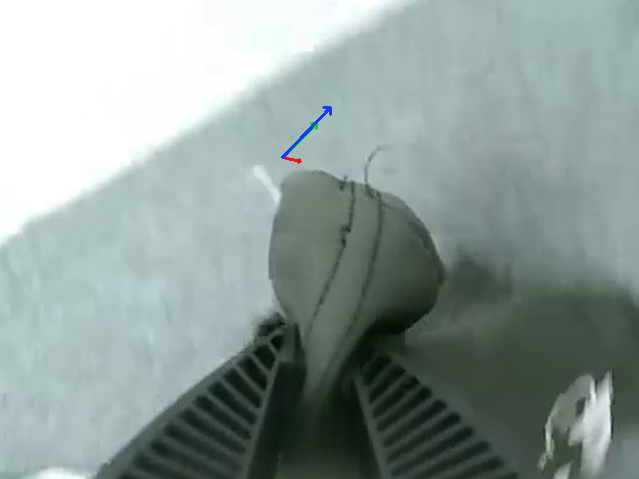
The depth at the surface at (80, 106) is 46 cm.
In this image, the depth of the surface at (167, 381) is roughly 42 cm.
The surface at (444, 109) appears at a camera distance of 45 cm.
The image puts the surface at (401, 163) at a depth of 44 cm.
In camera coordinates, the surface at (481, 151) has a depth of 43 cm.
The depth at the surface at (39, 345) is 46 cm.
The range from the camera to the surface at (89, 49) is 43 cm.
